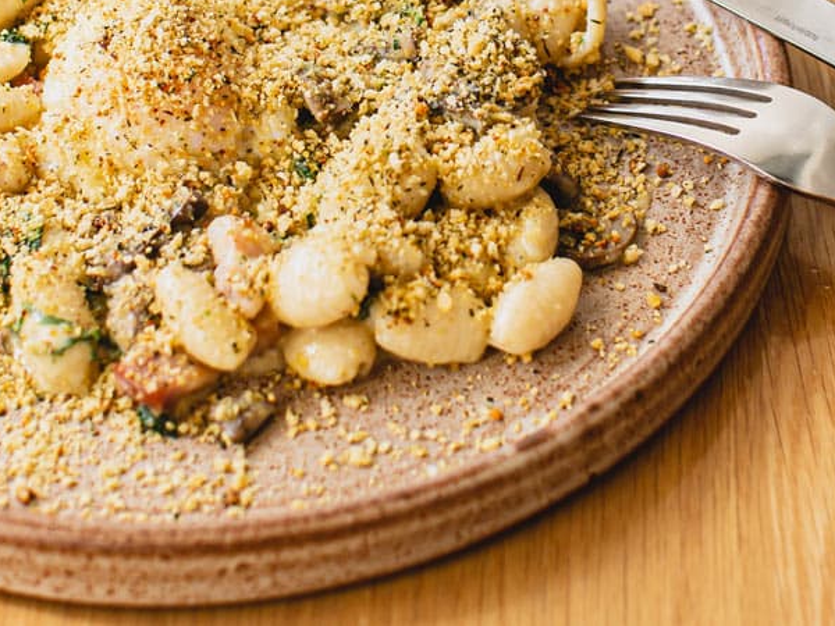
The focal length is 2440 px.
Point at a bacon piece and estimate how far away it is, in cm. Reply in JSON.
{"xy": [160, 374], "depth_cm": 50.7}
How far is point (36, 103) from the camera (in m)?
0.553
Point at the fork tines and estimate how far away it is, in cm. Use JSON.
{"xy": [679, 107], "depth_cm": 56.2}
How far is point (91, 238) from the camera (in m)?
0.531
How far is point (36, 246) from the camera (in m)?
0.531
